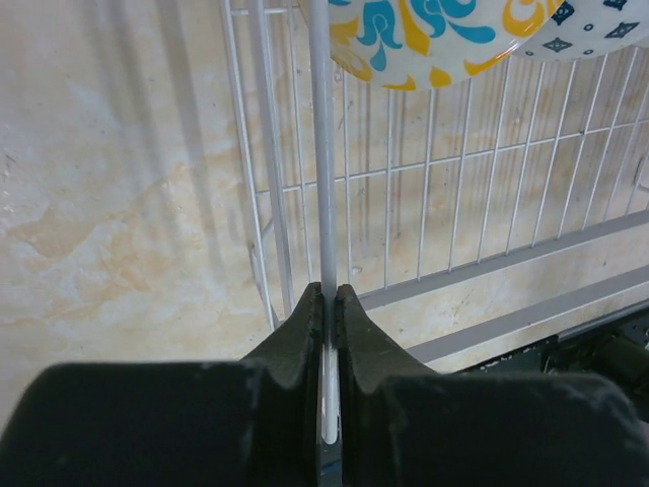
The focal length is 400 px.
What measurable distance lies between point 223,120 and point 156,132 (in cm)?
3.7

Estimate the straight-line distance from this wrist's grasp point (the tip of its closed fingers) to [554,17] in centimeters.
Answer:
14.0

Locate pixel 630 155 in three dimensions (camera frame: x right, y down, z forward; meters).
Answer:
(0.287, -0.084, 0.374)

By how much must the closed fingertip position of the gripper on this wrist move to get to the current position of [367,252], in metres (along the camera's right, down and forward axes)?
(0.029, -0.013, 0.160)

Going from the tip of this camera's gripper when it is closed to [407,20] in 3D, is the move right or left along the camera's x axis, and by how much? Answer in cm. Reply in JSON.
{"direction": "right", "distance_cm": 2.4}

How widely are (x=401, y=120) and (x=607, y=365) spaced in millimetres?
432

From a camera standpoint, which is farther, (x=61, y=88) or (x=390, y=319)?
(x=390, y=319)

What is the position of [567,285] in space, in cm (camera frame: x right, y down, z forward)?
(26.2, 4.6, 43.3)

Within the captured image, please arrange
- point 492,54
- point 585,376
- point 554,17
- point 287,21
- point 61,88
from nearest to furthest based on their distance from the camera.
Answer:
point 585,376
point 492,54
point 554,17
point 61,88
point 287,21

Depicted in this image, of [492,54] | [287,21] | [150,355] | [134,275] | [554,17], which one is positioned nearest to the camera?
[492,54]

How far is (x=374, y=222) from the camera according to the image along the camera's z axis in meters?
0.300

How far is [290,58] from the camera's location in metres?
0.226

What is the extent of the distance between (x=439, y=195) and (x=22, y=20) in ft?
0.880

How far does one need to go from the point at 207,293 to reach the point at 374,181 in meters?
0.142

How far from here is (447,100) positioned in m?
0.276

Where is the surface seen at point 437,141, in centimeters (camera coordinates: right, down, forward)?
(7.8, -7.5, 28.7)

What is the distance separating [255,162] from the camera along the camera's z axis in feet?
0.805

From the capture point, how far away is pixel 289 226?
27.5 centimetres

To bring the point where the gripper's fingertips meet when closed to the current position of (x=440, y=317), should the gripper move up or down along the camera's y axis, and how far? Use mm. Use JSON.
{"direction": "down", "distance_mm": 50}

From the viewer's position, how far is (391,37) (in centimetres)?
13.3

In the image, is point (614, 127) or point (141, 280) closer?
point (141, 280)

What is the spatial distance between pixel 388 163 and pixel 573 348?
1.240 feet

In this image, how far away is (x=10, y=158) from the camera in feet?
0.650

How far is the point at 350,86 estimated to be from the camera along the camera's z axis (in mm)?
246

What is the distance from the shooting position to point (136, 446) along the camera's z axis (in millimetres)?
30

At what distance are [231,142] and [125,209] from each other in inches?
2.88
